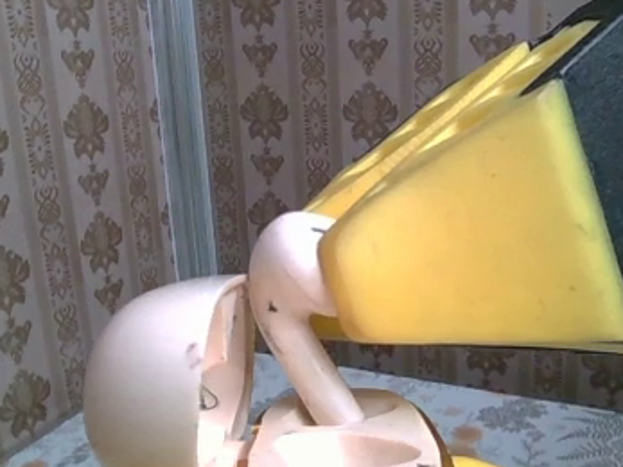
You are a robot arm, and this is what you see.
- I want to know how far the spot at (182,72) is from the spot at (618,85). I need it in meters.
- Straight line: 0.844 meters.
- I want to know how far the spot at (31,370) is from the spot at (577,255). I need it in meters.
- Straight line: 0.756 meters.
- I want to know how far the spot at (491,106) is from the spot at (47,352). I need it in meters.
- Straight line: 0.755 meters.
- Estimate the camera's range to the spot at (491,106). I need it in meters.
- The camera is 0.096 meters from the spot at (491,106).
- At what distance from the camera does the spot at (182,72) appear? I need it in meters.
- Estimated at 0.889 meters.
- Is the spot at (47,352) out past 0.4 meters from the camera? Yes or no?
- Yes
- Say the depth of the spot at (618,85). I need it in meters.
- I'd estimate 0.091 meters.
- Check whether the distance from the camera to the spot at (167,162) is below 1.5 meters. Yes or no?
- Yes
